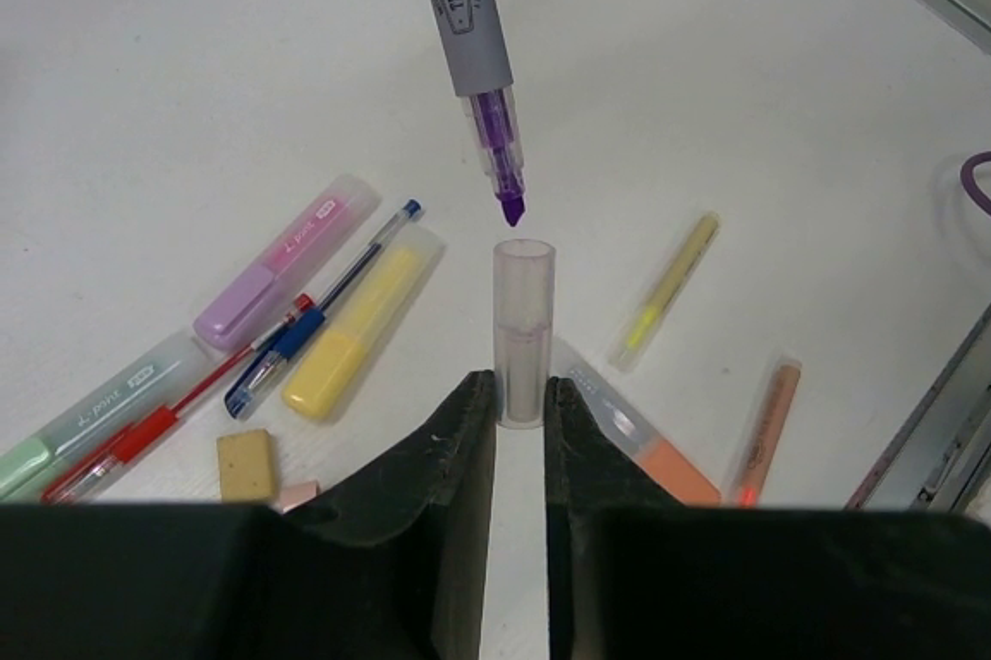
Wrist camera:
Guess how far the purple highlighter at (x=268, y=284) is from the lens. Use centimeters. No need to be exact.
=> 33cm
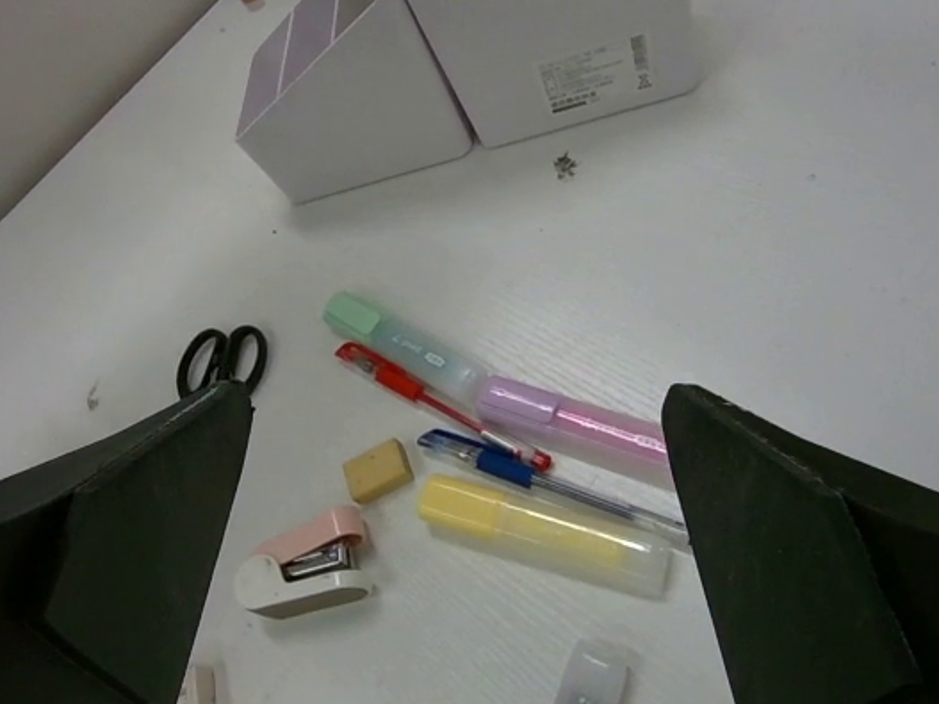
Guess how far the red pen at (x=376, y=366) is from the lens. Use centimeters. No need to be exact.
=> 40cm
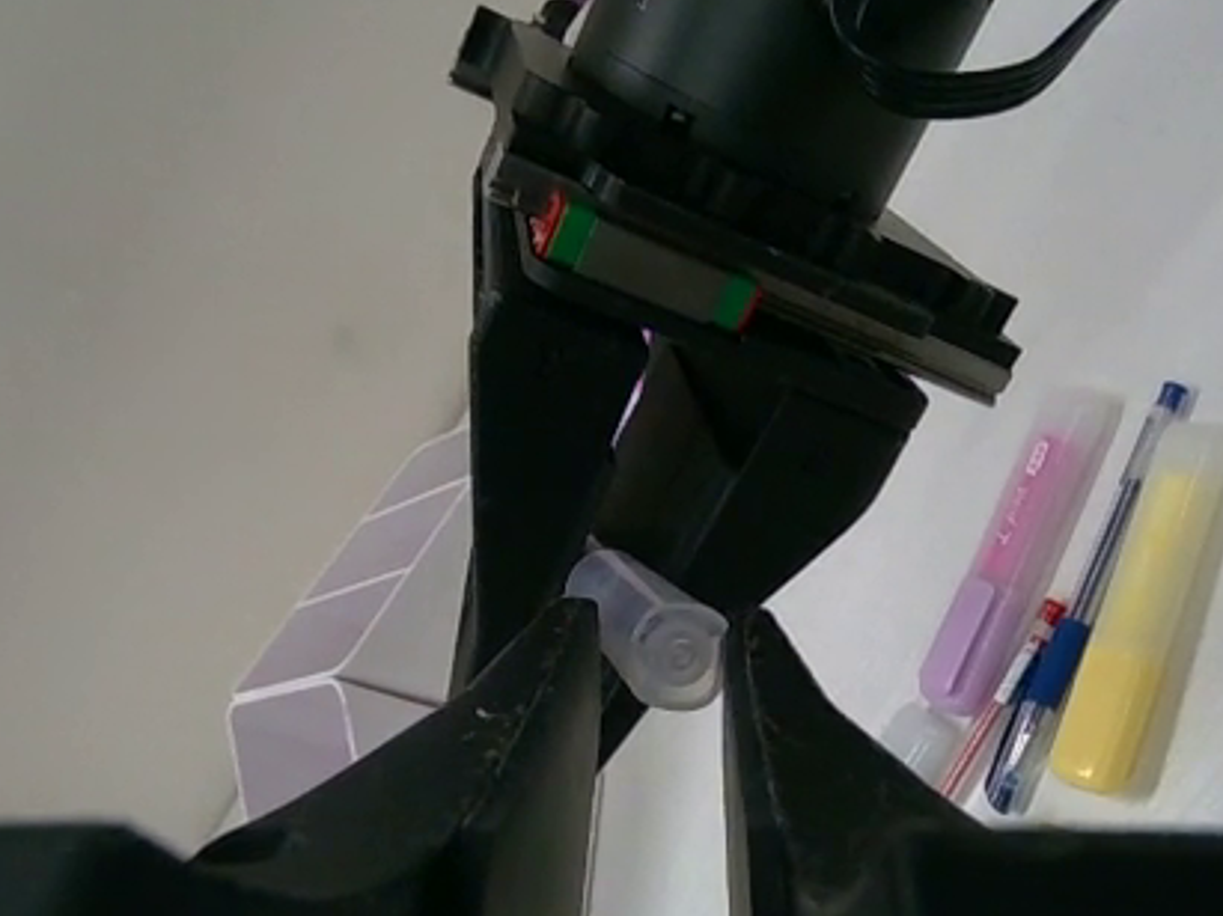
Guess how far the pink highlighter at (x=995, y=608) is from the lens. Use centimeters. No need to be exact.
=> 38cm
